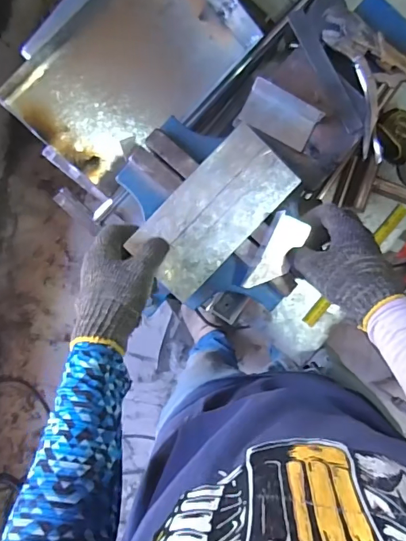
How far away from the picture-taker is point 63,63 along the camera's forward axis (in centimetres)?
66.1

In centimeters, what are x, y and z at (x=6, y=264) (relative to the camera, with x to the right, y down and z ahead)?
(-56.3, -1.9, 125.6)

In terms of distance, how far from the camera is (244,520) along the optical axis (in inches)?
11.11

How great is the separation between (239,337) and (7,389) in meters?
0.691

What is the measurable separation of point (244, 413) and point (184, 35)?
614 millimetres

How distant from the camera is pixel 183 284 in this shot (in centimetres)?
52.3

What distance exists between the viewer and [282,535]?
0.263 metres

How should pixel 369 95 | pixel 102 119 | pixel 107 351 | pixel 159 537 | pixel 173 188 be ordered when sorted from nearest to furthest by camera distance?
1. pixel 159 537
2. pixel 107 351
3. pixel 173 188
4. pixel 369 95
5. pixel 102 119

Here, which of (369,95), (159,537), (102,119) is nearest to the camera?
(159,537)

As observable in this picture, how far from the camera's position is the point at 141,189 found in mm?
526

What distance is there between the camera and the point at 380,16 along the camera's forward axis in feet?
1.953

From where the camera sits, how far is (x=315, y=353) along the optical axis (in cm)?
79.0

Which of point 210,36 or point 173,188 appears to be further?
point 210,36

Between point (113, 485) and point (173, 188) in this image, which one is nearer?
point (113, 485)

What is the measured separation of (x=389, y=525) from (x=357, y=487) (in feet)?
0.126

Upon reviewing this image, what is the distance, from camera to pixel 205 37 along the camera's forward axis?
2.371ft

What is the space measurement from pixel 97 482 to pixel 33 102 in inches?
21.53

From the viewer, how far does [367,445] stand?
1.177 ft

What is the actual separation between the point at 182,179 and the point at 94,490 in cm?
33.6

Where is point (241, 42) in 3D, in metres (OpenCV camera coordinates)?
(0.067, -0.399, 0.741)

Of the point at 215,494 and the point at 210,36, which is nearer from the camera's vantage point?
the point at 215,494

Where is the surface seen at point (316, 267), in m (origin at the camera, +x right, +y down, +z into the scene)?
(0.123, -0.003, 0.461)

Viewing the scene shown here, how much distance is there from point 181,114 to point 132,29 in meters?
0.153
